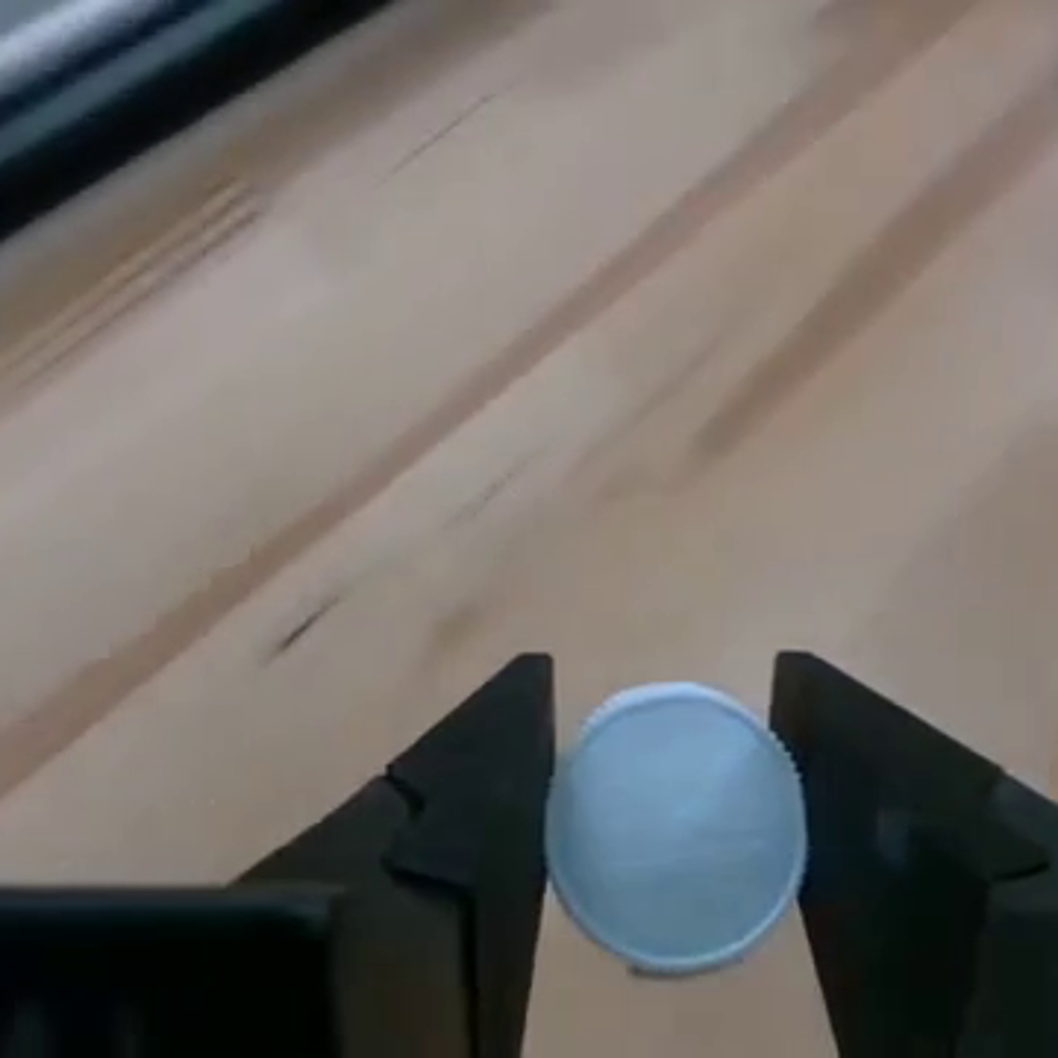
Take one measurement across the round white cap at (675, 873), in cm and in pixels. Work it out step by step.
Physical span ≈ 2.7 cm
Opposite edges: (675, 683), (675, 977)
Apparent span = 977 - 683 = 294 px
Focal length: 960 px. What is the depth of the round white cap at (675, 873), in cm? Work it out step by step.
Distance from the camera = focal length * physical span / apparent span = 960 * 2.7 / 294 = 8.8 cm
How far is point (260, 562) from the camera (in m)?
0.191
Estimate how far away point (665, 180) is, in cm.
23.2
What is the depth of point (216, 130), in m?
0.218
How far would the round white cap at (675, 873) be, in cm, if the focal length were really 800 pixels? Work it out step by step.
Distance from the camera = focal length * physical span / apparent span = 800 * 2.7 / 294 = 7.3 cm
